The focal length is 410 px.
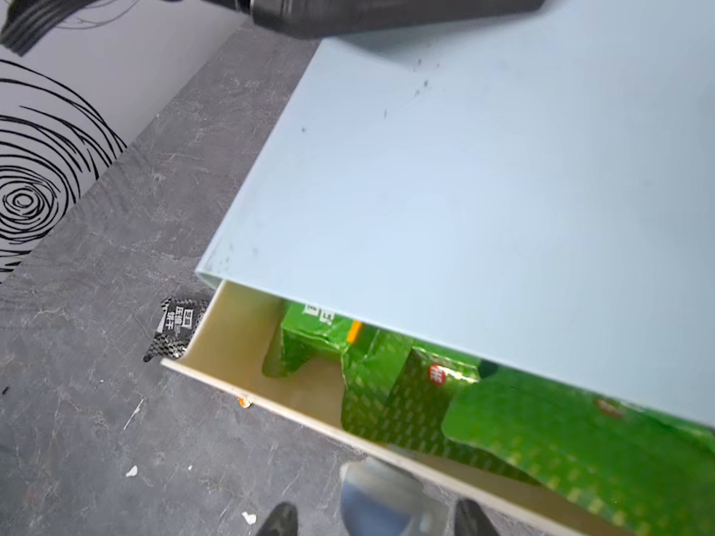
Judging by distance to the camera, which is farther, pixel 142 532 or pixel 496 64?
pixel 142 532

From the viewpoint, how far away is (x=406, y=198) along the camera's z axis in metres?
0.125

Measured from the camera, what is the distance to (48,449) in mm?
365

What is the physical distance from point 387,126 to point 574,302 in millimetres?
83

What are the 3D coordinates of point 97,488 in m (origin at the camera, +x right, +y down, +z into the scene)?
(-0.205, 0.163, 0.325)

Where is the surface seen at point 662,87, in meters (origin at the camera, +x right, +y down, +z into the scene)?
(0.083, -0.046, 0.108)

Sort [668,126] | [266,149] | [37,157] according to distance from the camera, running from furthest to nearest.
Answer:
[37,157] → [266,149] → [668,126]

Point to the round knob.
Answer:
[382, 518]

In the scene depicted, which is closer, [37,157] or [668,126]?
[668,126]

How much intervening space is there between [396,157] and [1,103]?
60.9cm

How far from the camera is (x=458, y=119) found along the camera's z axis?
5.15 inches

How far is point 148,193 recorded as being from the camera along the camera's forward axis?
493 mm

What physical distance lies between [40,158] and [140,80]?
0.166m

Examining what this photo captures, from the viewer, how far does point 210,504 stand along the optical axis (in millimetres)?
281

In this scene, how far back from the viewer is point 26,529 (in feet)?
1.095

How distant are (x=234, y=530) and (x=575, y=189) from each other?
0.914 ft

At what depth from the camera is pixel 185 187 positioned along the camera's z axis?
0.469 meters

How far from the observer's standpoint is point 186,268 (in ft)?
1.326
